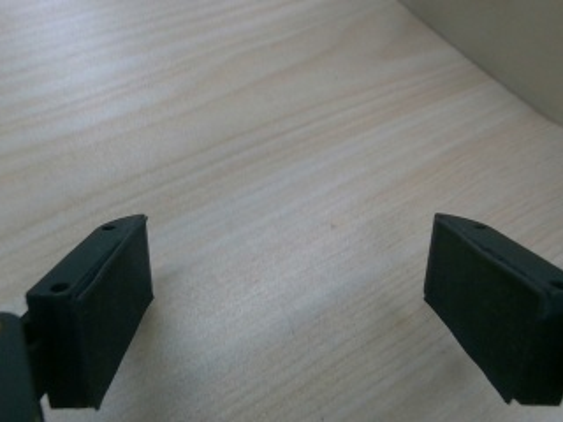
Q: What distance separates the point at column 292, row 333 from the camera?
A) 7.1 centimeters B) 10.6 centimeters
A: B
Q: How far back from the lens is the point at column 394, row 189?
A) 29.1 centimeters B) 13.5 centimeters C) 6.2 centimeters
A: B
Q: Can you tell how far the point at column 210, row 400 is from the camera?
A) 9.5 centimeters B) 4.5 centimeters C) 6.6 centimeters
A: A
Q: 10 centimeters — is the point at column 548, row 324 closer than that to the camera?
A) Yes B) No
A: A
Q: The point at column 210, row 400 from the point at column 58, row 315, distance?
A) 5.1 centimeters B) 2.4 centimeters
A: A
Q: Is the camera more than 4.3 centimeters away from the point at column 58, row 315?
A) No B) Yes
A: B
